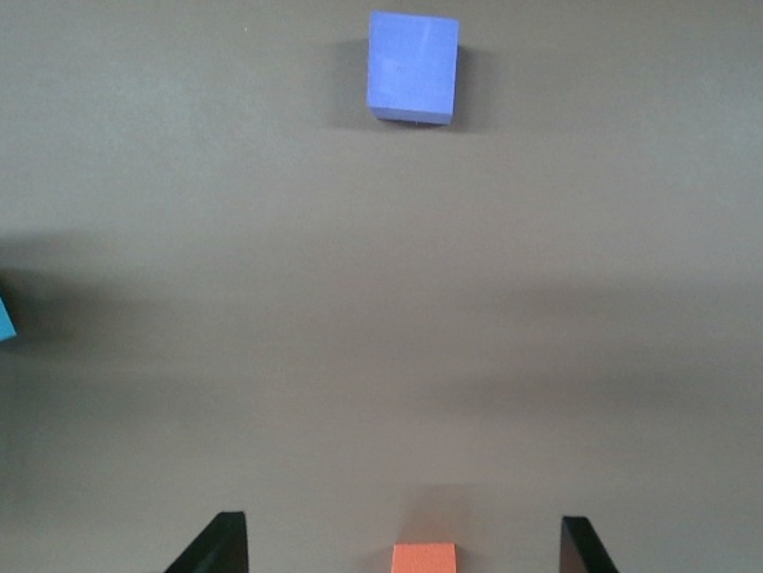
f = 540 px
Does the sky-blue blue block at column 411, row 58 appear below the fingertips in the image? No.
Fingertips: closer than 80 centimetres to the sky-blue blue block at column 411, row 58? Yes.
